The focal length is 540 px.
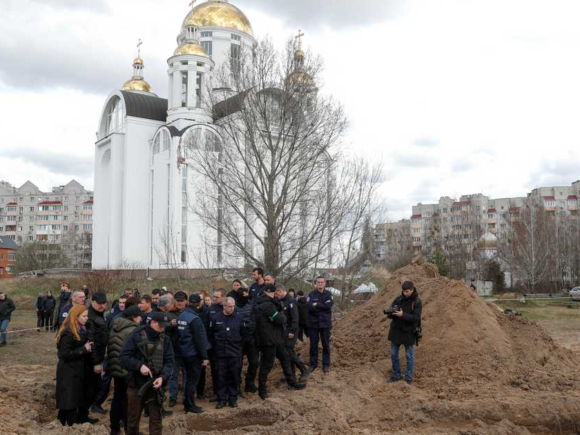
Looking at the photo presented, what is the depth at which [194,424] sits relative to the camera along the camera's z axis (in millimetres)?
7524

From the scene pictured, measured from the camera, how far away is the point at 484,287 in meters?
40.6

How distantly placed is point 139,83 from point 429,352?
143ft

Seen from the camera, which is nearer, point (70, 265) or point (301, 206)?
point (301, 206)

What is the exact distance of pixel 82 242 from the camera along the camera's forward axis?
3187 inches

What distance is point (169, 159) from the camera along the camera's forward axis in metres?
39.7

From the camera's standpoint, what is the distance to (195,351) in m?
7.73

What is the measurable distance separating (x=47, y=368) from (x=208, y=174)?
8.79 m

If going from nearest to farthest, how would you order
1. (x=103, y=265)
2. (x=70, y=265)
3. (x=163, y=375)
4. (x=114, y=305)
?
(x=163, y=375) → (x=114, y=305) → (x=103, y=265) → (x=70, y=265)

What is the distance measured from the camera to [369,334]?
35.8ft

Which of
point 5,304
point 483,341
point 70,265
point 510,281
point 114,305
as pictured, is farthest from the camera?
point 70,265

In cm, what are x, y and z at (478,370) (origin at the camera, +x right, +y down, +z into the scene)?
(317, 258, 878)

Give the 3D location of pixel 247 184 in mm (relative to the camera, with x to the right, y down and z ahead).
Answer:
(-1487, -1185, 19146)

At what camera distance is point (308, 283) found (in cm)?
2146

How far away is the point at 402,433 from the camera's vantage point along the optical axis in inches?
277

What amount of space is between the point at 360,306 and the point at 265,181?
7553 millimetres

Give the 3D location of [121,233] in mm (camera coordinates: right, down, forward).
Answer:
(-13010, 1263, 42902)

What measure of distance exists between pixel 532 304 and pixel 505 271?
17152 mm

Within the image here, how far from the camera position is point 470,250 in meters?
54.6

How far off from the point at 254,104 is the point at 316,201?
404 cm

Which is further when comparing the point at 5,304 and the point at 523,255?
the point at 523,255

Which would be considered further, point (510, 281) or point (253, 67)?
point (510, 281)

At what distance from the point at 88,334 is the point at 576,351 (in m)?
12.9
